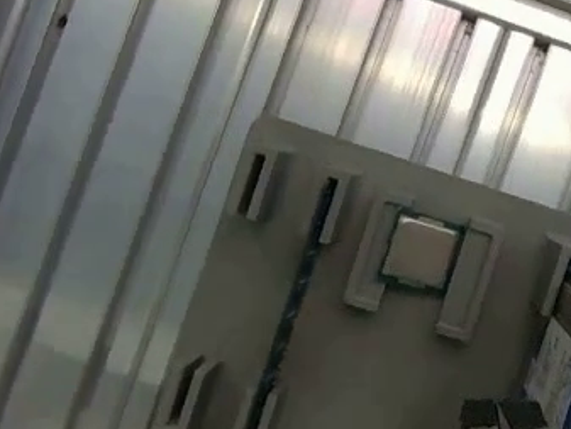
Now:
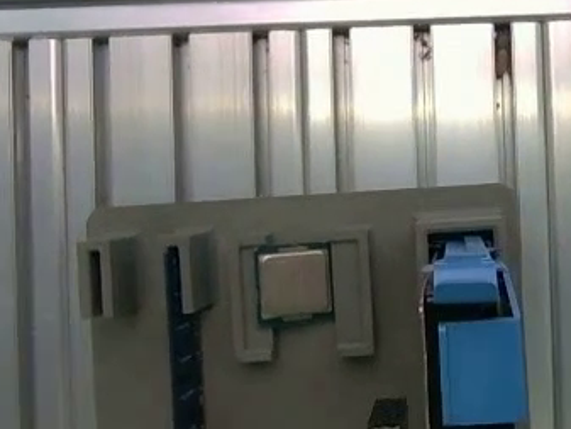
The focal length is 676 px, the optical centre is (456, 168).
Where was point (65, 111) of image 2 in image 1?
[267, 16]
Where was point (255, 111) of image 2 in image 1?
[437, 82]
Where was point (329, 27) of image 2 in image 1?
[533, 36]
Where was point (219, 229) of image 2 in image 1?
[369, 177]
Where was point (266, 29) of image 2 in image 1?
[476, 15]
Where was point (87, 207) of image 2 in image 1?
[254, 111]
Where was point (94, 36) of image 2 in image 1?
out of view
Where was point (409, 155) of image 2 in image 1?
[558, 177]
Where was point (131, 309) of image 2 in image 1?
[265, 217]
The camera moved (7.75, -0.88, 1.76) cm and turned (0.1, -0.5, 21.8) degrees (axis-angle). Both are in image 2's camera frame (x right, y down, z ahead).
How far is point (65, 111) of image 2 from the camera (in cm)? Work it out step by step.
Match in image 1: (267, 16)
Lens distortion: small
With the camera's turn undone = (267, 16) rotated by (-0.1, 0.5, -21.8) degrees = (231, 97)
Shift in x = 231 - 65 = 166 px
Pixels from centre = 231 - 456 = -225 px
Depth = (focal length * move right - pixels from centre * move ahead) / shift = (676 * 7.75 - (-225) * 1.76) / 166 = (5239 - (-396)) / 166 = 5635 / 166 = 33.9 cm
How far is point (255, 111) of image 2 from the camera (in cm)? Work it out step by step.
Match in image 1: (437, 82)
Lens distortion: small
With the camera's turn undone = (437, 82) rotated by (-0.1, 0.5, -21.8) degrees = (412, 95)
Shift in x = 412 - 255 = 157 px
Pixels from centre = 412 - 456 = -44 px
Depth = (focal length * move right - pixels from centre * move ahead) / shift = (676 * 7.75 - (-44) * 1.76) / 157 = (5239 - (-77.44)) / 157 = 5316.44 / 157 = 33.9 cm
